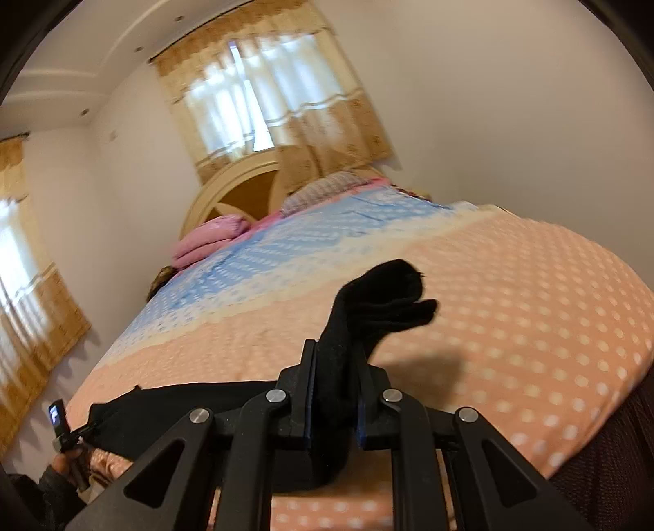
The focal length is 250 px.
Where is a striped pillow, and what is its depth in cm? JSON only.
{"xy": [337, 183], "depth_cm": 159.1}
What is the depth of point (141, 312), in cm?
116.1
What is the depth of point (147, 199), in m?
1.846
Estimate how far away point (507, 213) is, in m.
0.393
